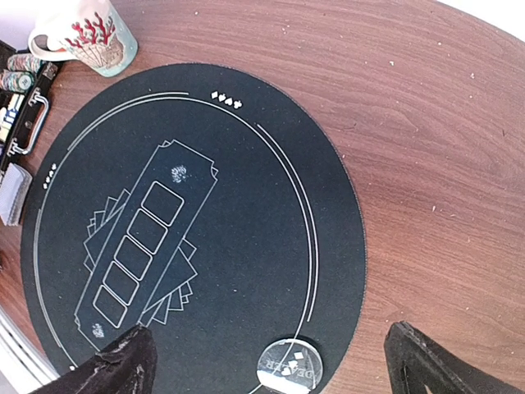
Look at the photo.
- What's the distance between the gripper's fingertips and the mug, in centimeters? Reply in plain English.
- The separation between the fingertips and the mug measures 36.7 cm.
